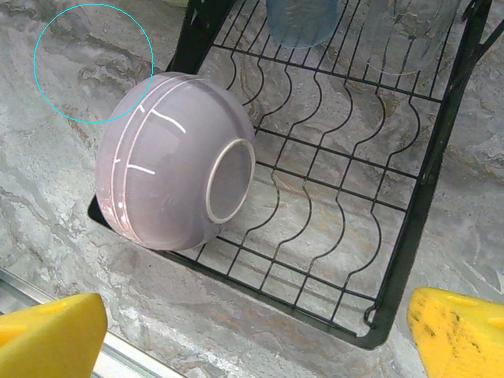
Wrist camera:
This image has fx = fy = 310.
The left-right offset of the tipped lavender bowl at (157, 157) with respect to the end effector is 6.3 cm left.
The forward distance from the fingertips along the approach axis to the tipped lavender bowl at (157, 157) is 12.3 cm.
